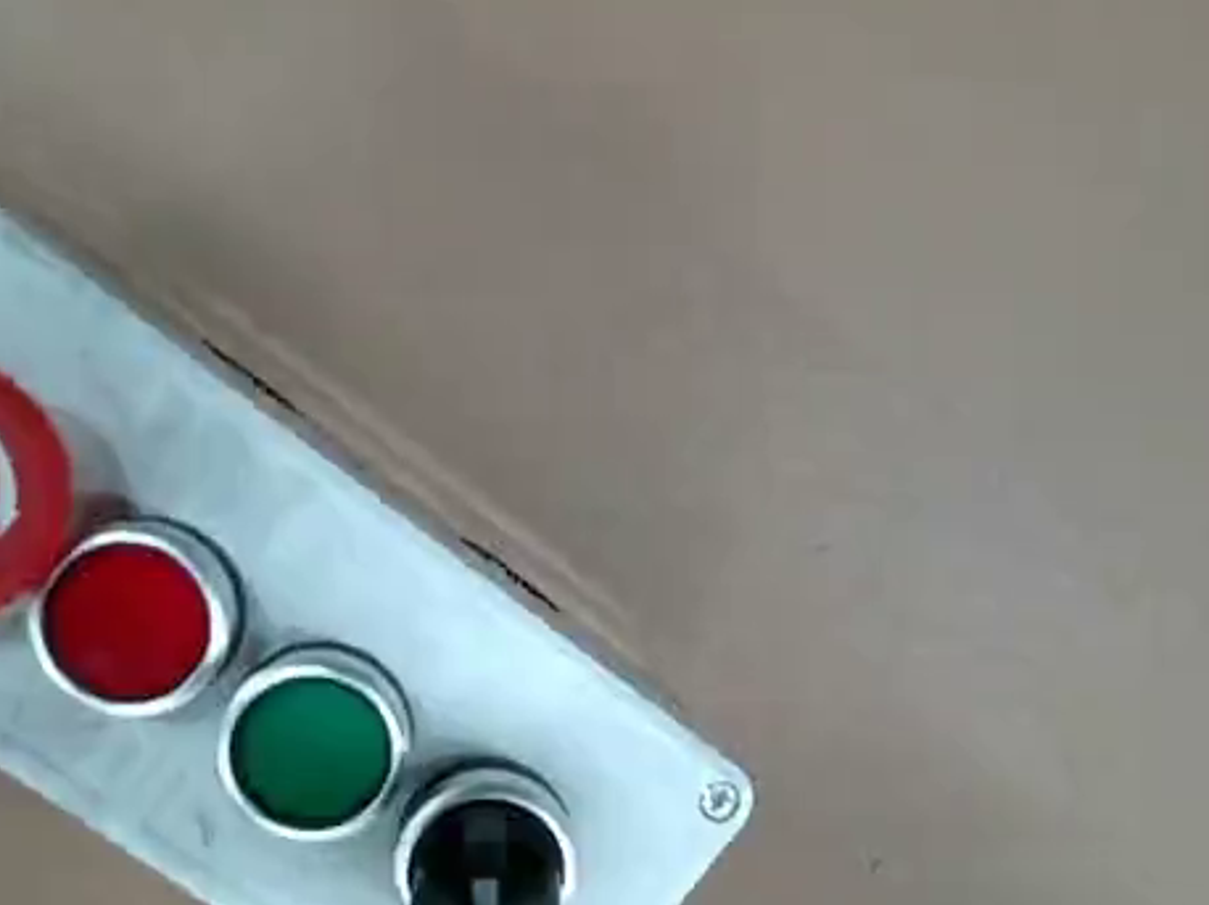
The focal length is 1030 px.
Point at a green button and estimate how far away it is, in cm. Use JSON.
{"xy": [312, 742], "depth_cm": 15.4}
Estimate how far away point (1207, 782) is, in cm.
25.5
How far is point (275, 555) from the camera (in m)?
0.158
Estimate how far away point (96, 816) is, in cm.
16.3
